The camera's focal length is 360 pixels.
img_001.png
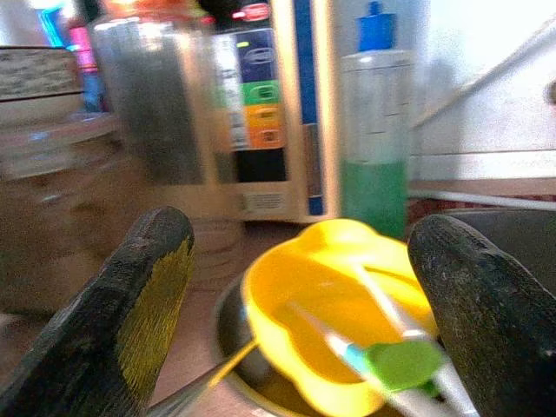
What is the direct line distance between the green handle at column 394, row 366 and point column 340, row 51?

247 mm

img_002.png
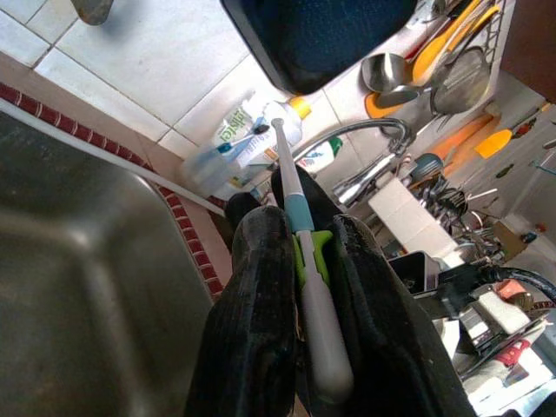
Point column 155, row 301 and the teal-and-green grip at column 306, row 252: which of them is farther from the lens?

point column 155, row 301

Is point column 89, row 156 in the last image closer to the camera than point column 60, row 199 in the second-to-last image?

no

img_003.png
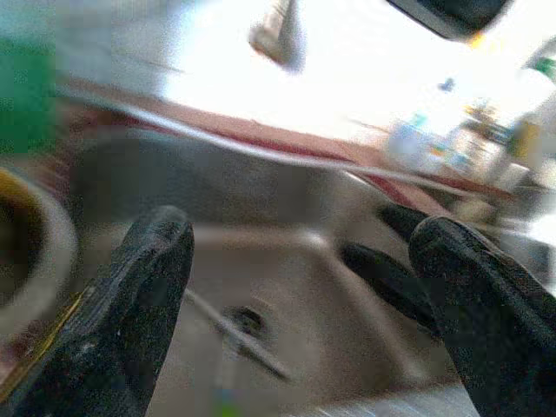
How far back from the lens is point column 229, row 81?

457 mm

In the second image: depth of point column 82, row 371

370 mm

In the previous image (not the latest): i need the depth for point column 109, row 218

452 mm

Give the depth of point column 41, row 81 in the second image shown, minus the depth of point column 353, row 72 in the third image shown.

-147 mm

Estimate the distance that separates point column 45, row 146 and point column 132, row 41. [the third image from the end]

91 mm

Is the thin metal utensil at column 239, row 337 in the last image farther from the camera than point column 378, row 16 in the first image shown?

yes

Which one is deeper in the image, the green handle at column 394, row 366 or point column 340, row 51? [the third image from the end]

point column 340, row 51

